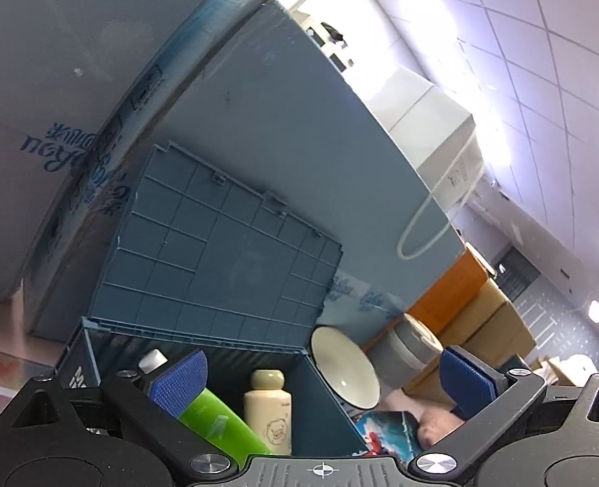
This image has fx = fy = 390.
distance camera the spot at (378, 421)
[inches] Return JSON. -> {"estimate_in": 21.2}
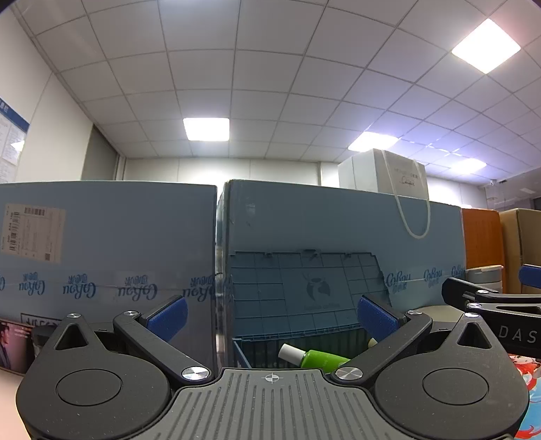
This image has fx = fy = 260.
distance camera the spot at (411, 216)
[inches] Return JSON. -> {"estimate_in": 15.4}
